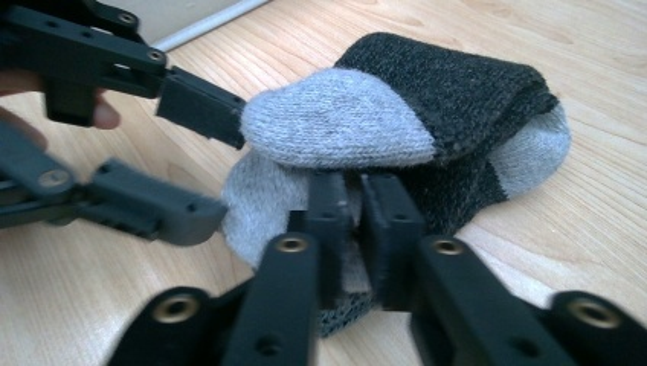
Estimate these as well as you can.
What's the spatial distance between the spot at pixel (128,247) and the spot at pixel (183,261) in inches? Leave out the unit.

1.3

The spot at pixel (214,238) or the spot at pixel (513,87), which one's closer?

spot at pixel (513,87)

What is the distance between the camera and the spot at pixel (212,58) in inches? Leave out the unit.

10.5

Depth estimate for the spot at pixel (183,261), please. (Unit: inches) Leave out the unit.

6.9

